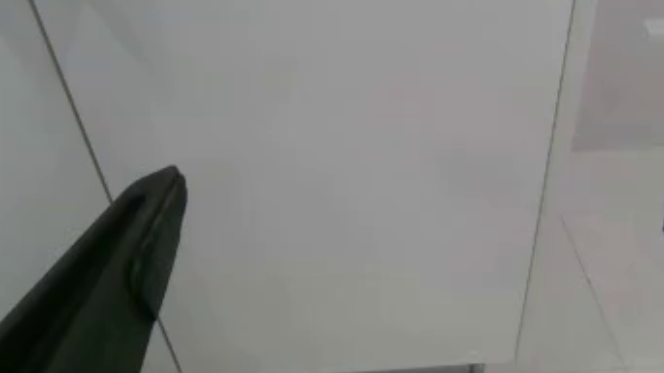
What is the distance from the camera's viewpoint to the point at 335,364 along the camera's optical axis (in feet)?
2.35

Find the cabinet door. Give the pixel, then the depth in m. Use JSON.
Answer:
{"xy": [332, 86], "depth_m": 0.490}

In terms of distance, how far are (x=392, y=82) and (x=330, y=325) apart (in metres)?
0.30

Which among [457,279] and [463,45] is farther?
[457,279]

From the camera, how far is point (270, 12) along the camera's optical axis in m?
0.46

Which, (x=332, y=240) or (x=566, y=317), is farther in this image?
(x=566, y=317)

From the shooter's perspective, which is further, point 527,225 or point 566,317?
point 566,317

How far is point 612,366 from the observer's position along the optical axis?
2.573ft

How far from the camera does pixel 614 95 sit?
116.1cm

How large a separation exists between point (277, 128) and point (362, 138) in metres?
0.07

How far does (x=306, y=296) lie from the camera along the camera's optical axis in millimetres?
644

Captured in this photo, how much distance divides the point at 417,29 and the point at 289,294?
307mm

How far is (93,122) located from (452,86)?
0.930 feet

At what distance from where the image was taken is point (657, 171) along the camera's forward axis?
1.06 metres

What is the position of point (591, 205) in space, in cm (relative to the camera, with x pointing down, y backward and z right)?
(3.3, -101.6, 43.0)

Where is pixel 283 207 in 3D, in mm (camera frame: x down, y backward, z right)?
(20, -569, -42)

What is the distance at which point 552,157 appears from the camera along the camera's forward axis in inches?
20.57

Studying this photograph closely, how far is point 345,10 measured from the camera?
0.45m
